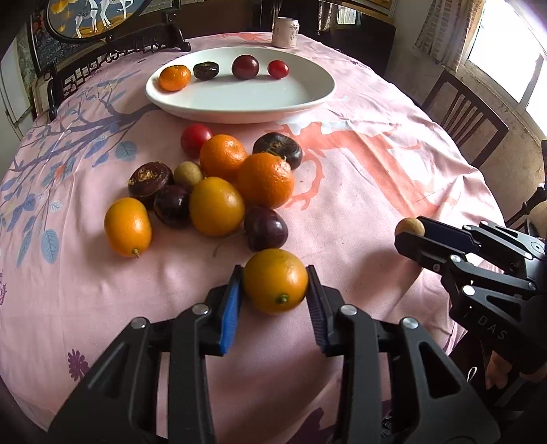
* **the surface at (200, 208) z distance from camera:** 4.7 inches
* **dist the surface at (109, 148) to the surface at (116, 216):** 5.2 inches
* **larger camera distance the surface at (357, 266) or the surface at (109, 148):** the surface at (109, 148)
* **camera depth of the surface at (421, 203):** 7.1 inches
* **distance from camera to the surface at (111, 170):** 6.2 inches
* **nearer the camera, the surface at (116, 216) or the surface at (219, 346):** the surface at (219, 346)
